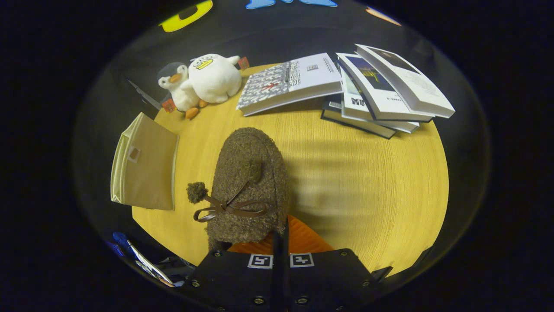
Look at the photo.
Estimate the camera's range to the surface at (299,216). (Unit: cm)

23.0 centimeters.

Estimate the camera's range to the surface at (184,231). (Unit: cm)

26.7 centimeters.

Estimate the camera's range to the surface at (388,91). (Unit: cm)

16.8 centimeters.

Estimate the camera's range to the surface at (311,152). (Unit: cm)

27.1 centimeters.

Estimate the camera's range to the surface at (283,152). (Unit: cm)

28.3 centimeters.

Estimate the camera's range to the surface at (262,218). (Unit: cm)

10.5 centimeters.

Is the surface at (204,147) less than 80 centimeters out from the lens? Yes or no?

Yes.

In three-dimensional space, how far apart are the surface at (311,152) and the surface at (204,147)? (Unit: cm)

26.8 centimeters.

